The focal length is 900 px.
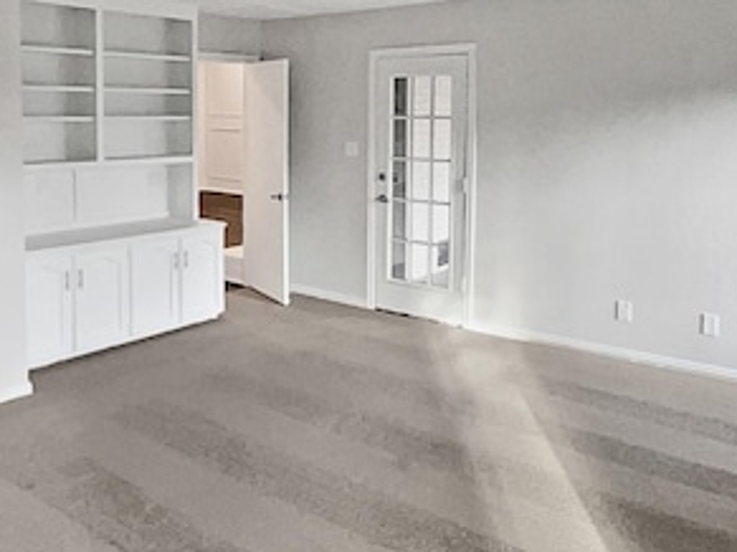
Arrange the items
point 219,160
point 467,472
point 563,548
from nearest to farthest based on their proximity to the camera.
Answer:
point 563,548 < point 467,472 < point 219,160

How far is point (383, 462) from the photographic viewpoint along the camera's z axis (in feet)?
13.7

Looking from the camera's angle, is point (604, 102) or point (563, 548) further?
point (604, 102)

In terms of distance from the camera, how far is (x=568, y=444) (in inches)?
175

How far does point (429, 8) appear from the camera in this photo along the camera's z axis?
21.4 feet

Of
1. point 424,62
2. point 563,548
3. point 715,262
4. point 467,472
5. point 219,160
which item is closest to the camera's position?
point 563,548

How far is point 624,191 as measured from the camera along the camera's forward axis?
228 inches

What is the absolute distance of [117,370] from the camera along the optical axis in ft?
18.0

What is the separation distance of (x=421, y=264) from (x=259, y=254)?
4.85 ft

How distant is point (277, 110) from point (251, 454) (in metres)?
3.70

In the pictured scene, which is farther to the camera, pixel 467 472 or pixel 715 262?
pixel 715 262

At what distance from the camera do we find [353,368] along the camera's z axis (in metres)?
5.66

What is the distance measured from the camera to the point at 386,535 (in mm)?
3451

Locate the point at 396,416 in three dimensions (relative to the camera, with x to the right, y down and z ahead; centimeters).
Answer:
(14, 74, 480)

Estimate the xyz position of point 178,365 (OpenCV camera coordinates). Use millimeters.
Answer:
(-1197, 562, 5618)

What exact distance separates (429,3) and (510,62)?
2.59 ft

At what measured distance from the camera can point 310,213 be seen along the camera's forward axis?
25.0 feet

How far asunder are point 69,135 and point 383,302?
8.90 ft

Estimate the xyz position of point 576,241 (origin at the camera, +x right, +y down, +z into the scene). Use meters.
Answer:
(1.37, -0.23, 6.06)

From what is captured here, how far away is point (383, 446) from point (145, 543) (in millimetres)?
1376

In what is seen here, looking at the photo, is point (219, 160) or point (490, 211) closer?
point (490, 211)

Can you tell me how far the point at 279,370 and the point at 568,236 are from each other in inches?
83.7

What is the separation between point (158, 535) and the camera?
339cm
